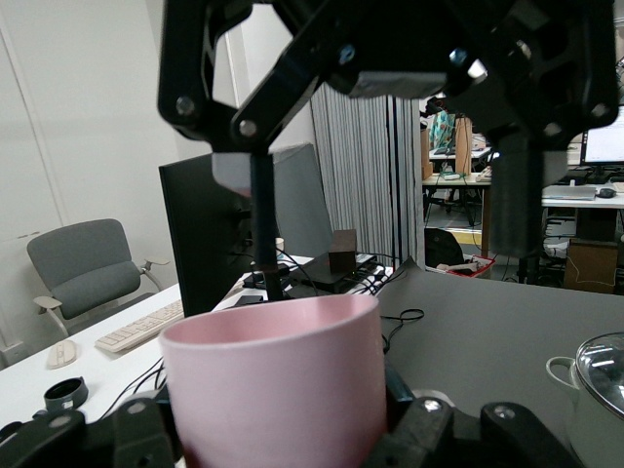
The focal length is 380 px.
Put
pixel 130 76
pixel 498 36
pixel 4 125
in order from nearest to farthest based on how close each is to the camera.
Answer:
pixel 498 36 < pixel 4 125 < pixel 130 76

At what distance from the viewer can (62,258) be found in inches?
72.81

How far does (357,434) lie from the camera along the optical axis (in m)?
0.104

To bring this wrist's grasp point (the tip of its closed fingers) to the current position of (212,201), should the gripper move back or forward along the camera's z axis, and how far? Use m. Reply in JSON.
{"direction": "forward", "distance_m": 0.655}

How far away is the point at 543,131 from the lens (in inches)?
5.63

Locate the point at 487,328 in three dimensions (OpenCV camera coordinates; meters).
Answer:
(0.402, 0.211, 0.880)

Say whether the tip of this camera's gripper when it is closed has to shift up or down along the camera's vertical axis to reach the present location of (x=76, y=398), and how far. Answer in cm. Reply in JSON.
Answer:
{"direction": "down", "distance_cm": 27.2}

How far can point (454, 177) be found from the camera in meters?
2.587

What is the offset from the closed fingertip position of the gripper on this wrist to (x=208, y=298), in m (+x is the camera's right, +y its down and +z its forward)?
(-0.217, 0.067, 0.639)

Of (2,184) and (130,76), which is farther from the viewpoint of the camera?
(130,76)

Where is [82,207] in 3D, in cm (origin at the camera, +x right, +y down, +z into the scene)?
(-129.1, -17.1, 207.9)

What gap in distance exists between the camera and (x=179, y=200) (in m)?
0.695

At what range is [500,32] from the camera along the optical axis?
5.35 inches

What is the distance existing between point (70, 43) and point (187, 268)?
1.966 meters

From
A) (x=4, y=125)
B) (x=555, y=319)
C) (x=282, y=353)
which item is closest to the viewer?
(x=282, y=353)

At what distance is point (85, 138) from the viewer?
2.069 meters

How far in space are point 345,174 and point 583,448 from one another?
7.131 feet

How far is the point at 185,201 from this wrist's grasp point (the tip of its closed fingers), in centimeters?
61.2

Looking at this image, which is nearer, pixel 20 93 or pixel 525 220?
pixel 525 220

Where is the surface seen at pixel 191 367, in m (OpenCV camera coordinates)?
(-0.032, 0.033, 0.097)

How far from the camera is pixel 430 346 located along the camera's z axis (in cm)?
83.3

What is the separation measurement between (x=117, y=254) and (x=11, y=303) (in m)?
0.520

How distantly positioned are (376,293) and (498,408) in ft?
3.322

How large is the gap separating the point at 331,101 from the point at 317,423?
99.59 inches

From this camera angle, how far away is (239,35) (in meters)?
2.045

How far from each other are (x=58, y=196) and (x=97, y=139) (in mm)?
385

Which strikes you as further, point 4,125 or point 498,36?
point 4,125
